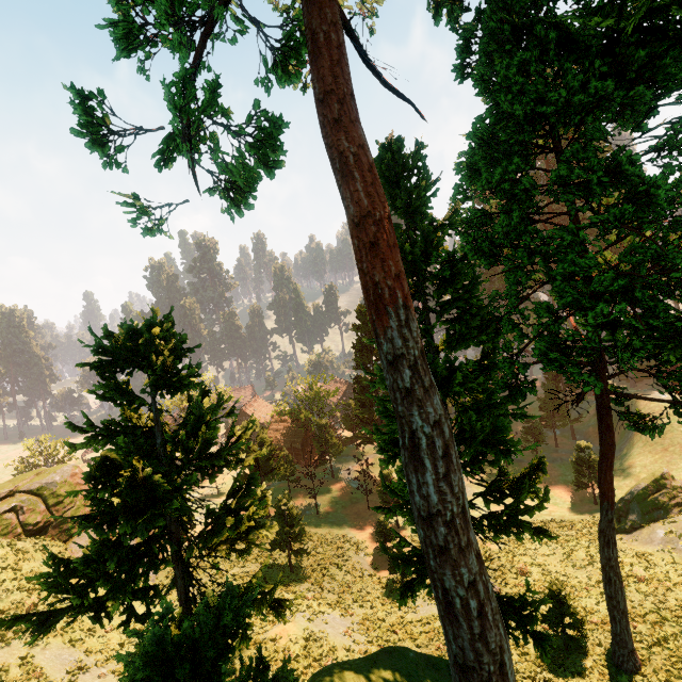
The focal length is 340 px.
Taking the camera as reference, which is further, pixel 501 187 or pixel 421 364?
pixel 501 187

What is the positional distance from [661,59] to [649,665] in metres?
24.0

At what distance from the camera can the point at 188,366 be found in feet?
44.9

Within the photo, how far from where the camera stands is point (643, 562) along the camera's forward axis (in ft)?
70.5

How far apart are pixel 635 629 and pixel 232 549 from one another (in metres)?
20.3

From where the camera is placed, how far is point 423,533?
309 inches

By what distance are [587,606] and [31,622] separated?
25976 millimetres

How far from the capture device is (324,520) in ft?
125

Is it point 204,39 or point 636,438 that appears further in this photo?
point 636,438

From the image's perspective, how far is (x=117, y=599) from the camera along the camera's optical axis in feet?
33.6

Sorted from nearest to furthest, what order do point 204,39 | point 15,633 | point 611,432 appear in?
point 204,39, point 611,432, point 15,633

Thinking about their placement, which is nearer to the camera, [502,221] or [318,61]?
[318,61]

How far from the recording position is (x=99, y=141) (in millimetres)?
12477

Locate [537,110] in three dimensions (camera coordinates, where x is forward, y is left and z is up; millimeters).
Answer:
(11945, -6887, 8082)

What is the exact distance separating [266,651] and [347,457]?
38.5 meters

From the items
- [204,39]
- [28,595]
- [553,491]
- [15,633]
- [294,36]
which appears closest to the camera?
[204,39]

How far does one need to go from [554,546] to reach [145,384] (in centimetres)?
3027

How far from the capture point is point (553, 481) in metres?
38.3

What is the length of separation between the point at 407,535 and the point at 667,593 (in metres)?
19.6

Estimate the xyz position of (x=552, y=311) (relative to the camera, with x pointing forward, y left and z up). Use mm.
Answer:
(12398, -7691, 1065)

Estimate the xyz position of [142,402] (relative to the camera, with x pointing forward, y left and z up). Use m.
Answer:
(14.47, 8.43, -2.60)

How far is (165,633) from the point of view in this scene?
13.6 feet

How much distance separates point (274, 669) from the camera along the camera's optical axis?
52.5 ft
